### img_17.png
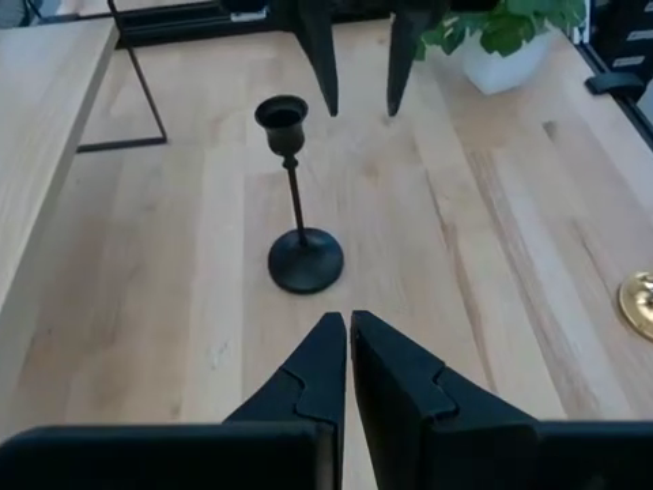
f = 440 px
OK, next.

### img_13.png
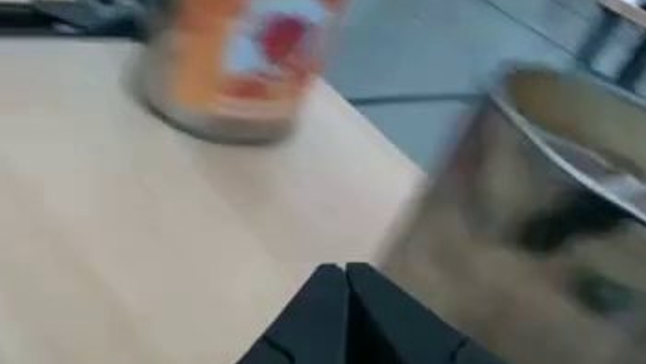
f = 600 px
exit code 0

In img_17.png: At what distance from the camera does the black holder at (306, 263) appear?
389 millimetres
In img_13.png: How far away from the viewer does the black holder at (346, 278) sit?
97 millimetres
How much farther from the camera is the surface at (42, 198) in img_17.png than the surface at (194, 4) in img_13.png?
58 millimetres
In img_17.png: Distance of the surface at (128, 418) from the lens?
328 millimetres
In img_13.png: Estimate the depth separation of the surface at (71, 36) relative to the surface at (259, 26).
312 millimetres
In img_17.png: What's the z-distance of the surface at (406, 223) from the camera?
428 millimetres
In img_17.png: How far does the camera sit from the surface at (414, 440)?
64 millimetres
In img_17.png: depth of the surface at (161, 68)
599 millimetres
